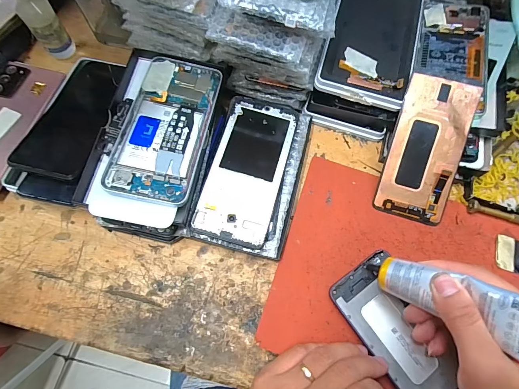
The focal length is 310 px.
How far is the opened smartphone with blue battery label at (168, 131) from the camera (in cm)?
29.8
